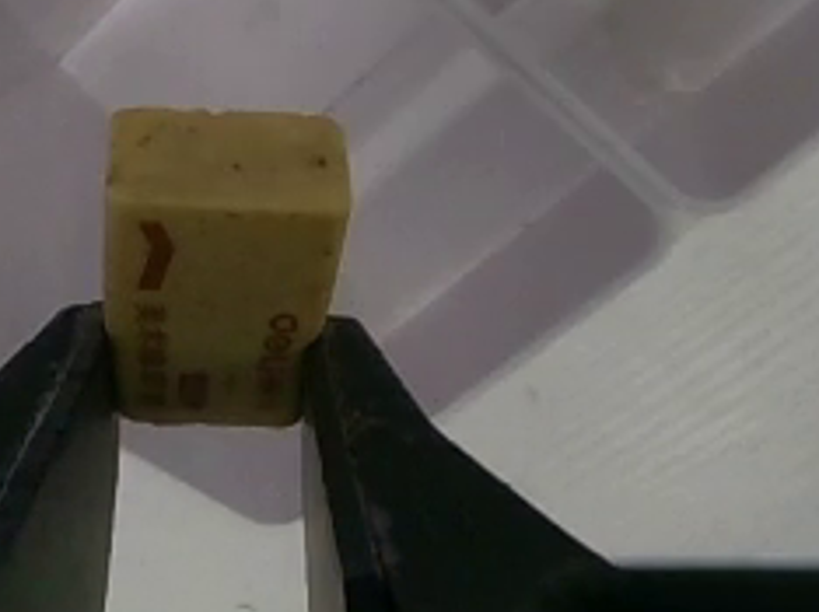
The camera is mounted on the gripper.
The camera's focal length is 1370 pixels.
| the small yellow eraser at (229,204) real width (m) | 0.021 |
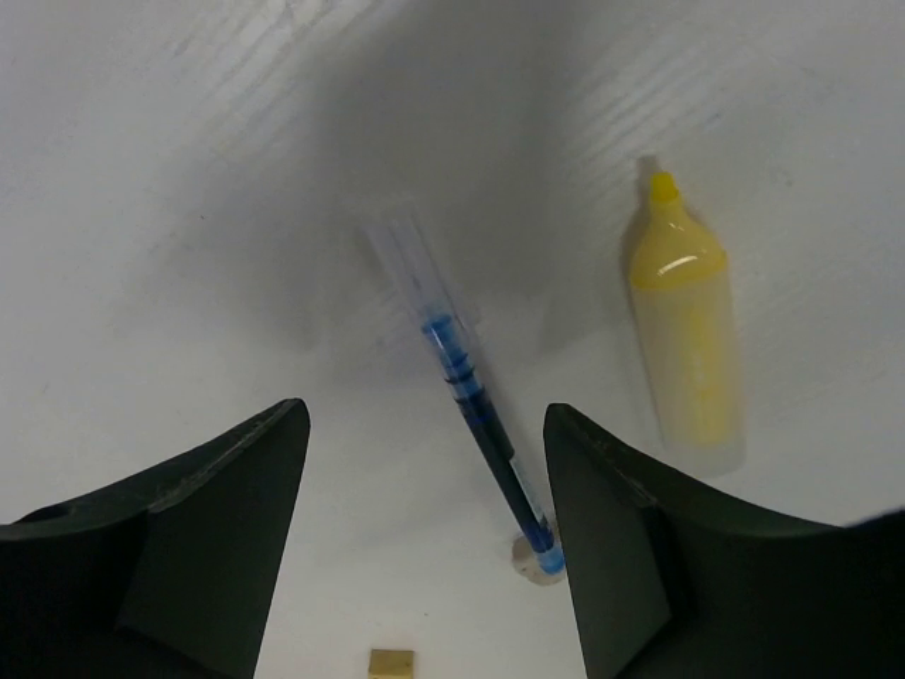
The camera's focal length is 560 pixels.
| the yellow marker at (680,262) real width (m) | 0.026 |
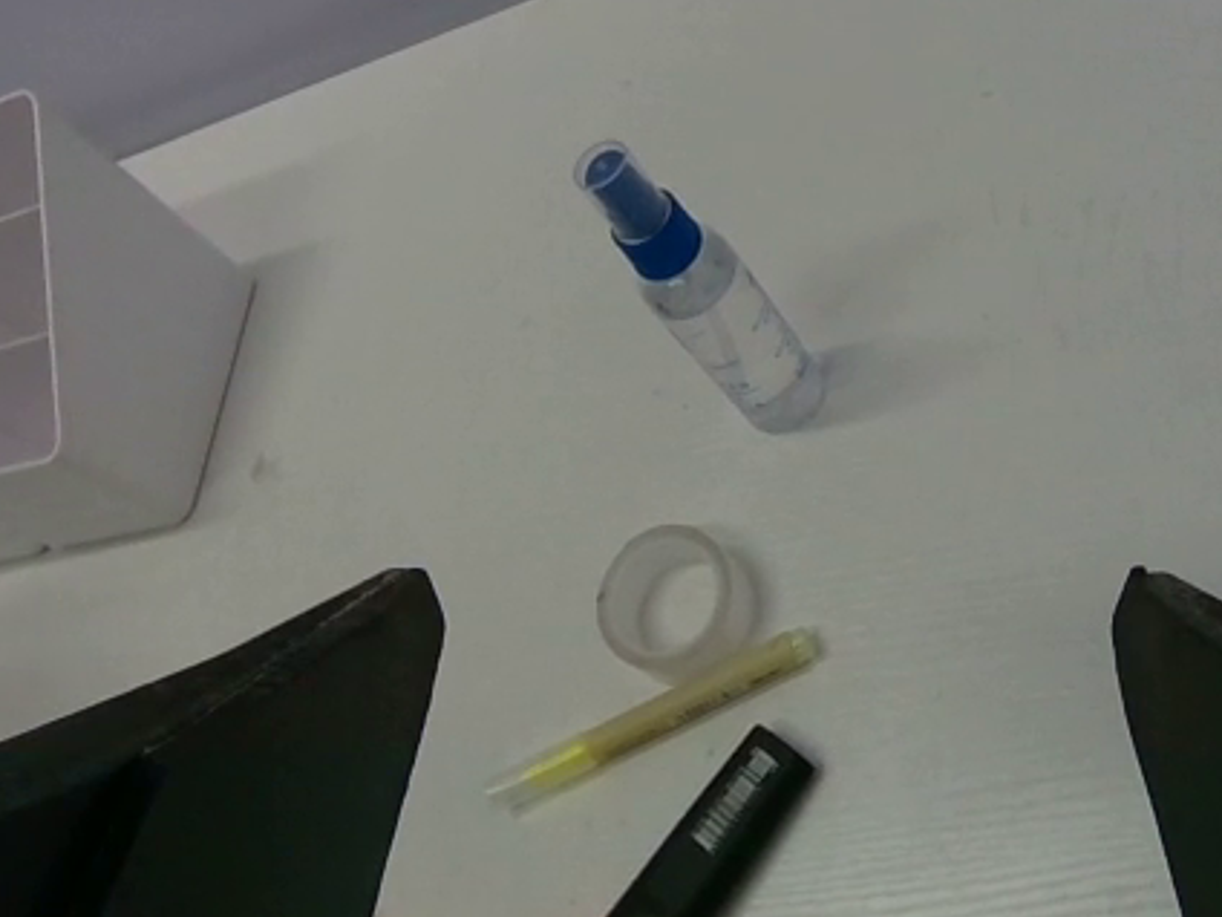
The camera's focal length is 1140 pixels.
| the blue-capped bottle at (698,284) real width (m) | 0.031 |
